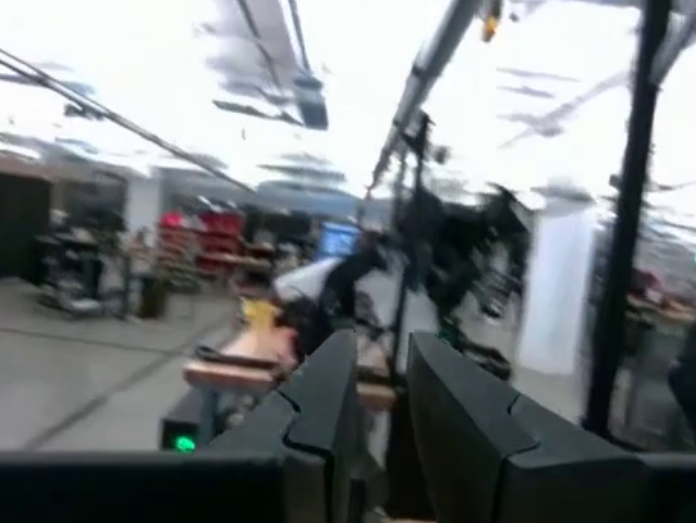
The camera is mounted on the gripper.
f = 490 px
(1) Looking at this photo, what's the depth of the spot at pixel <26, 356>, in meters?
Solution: Close to 4.097 meters.
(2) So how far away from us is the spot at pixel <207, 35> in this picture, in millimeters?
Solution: Around 4065 millimeters.
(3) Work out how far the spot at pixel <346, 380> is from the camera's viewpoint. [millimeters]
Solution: That's 80 millimeters.
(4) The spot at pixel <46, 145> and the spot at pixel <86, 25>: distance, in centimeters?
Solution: About 187.7 centimeters apart.
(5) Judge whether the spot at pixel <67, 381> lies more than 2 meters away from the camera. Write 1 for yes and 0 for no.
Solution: 1
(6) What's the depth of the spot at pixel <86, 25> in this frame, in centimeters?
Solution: Roughly 406.1 centimeters.
